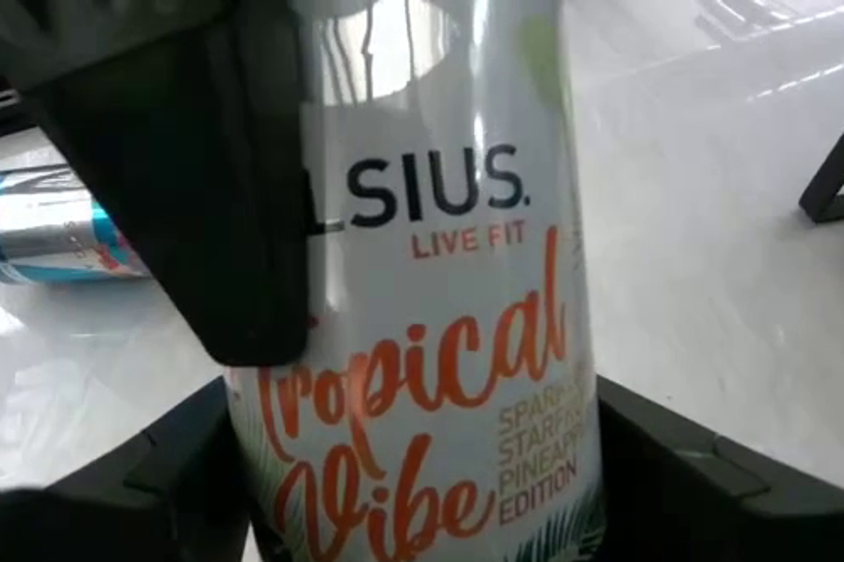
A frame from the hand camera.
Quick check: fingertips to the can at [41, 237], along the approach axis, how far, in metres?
About 0.122 m.
